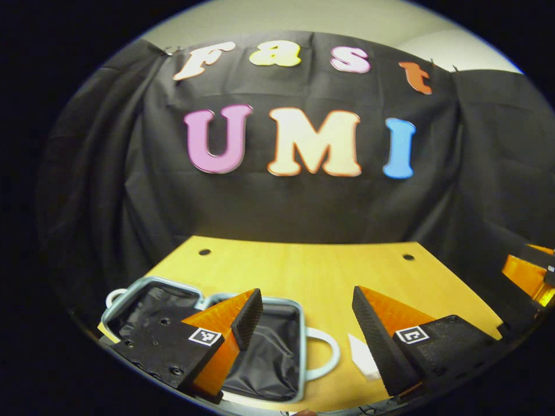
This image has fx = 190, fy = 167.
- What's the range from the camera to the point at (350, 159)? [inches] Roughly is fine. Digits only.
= 24
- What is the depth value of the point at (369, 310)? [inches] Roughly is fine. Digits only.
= 3
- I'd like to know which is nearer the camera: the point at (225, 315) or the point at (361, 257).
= point at (225, 315)
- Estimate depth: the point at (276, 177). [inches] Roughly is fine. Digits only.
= 26
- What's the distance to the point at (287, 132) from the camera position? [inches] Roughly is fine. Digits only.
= 24
